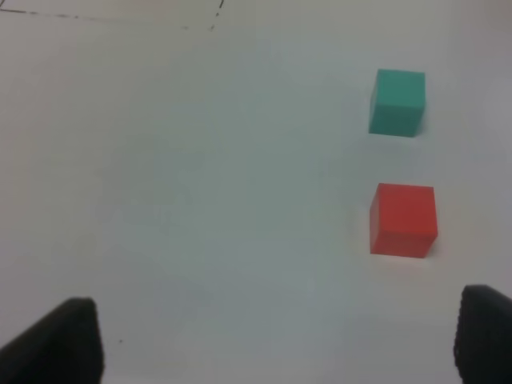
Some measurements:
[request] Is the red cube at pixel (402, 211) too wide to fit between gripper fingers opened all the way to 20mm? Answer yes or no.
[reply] Yes.
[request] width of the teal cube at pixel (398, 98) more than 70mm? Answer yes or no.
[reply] No.
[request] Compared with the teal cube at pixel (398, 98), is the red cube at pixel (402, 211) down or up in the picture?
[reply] down
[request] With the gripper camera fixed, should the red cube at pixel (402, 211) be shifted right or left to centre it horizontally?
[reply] left
